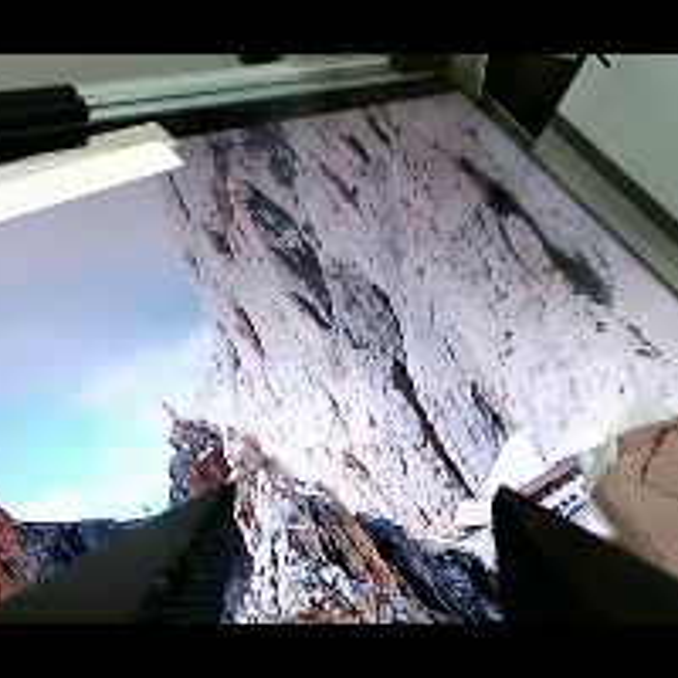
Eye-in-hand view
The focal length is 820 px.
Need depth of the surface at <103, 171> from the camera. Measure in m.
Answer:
I'd say 0.604 m.
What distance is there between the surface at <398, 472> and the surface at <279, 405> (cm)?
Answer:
approx 8.5 cm
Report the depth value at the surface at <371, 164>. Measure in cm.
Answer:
I'd estimate 72.5 cm.
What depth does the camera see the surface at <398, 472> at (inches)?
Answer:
19.9 in.
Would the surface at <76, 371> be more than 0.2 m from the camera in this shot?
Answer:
Yes
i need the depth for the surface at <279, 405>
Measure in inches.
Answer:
Around 20.1 in.
